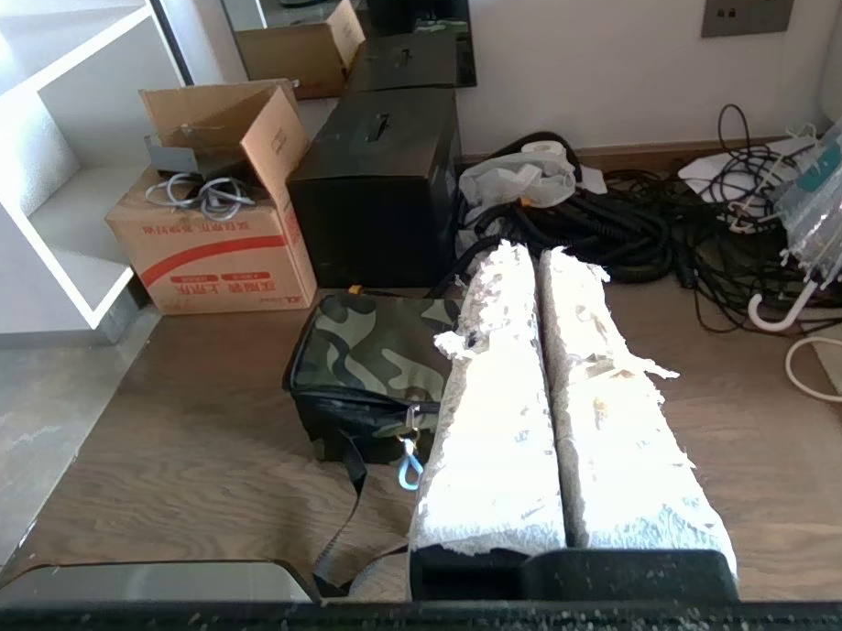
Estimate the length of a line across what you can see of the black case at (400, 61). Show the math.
True span ~ 23.9 cm
Endpoints: (355, 63), (455, 60)
Span in the image = sqrt((455 - 355)**2 + (63 - 60)**2) = 100 px
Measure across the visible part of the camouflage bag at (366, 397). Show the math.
True span ~ 23.5 cm
Endpoints: (362, 457), (375, 296)
Span in the image = sqrt((375 - 362)**2 + (457 - 296)**2) = 162 px
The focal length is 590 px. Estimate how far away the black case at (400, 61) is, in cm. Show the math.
Distance = focal length * true span / span in the image = 590 * 23.9 / 100 = 141.0 cm
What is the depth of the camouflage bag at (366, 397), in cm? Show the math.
Distance = focal length * true span / span in the image = 590 * 23.5 / 162 = 85.6 cm
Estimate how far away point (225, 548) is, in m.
0.816
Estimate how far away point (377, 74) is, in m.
1.352
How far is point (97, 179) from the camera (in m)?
1.393
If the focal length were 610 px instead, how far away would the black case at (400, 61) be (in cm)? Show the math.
Distance = focal length * true span / span in the image = 610 * 23.9 / 100 = 145.8 cm
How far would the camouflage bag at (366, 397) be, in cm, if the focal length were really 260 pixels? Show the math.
Distance = focal length * true span / span in the image = 260 * 23.5 / 162 = 37.7 cm
